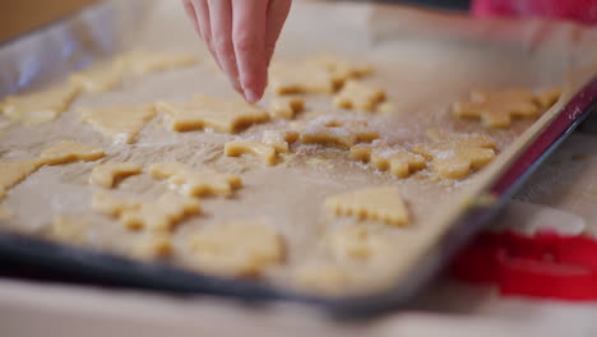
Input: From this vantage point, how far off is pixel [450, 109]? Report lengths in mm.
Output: 712 mm
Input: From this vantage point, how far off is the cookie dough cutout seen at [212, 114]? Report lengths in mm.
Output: 692 mm
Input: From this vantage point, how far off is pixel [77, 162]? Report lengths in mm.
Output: 644 mm
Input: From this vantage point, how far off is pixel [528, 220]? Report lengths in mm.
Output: 581 mm
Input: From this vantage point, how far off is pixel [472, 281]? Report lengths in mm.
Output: 539 mm
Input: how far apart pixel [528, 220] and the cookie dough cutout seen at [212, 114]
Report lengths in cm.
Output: 21.9 cm
